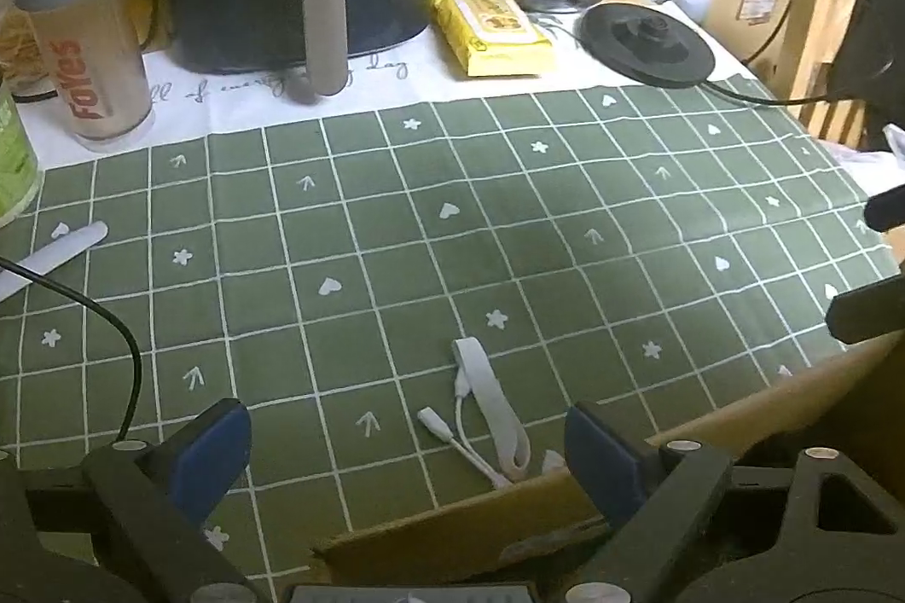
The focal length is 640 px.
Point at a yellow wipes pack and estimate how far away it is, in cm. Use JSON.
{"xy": [491, 35], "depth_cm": 55.0}
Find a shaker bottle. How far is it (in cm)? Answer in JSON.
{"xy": [86, 35], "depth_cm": 39.4}
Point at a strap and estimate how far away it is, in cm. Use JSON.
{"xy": [501, 424], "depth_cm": 36.0}
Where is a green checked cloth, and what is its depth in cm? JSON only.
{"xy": [500, 227], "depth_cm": 45.6}
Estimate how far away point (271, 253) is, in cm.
42.9
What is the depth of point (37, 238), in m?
0.426
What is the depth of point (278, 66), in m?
0.548
